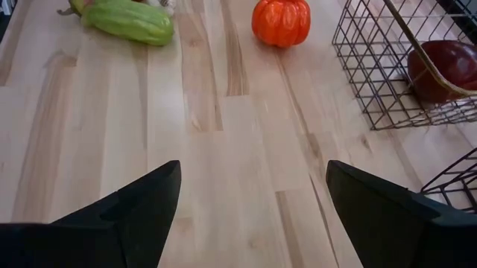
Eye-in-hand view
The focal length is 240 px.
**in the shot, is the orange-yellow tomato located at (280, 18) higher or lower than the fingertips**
The orange-yellow tomato located at (280, 18) is higher in the shot.

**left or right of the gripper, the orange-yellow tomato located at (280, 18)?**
From what I can see, right.

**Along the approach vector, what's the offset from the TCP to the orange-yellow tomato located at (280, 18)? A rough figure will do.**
25 cm more.

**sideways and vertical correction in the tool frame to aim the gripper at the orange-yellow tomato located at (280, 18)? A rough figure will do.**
It's 4 cm right and 8 cm up.

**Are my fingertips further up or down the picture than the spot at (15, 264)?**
The fingertips are further up in the picture.

